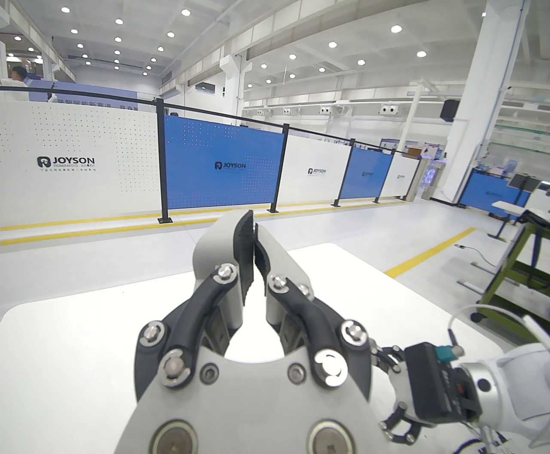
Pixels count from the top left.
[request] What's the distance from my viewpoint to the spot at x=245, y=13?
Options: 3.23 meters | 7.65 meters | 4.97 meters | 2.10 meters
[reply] 4.97 meters
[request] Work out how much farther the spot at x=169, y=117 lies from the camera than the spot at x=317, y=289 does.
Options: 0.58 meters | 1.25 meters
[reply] 1.25 meters
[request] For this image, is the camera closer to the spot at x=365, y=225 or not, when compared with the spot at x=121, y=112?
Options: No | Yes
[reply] No
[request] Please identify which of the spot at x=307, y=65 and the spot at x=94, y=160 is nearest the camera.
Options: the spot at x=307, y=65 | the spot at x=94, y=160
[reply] the spot at x=94, y=160
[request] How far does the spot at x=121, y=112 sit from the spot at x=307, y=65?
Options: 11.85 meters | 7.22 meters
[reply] 7.22 meters
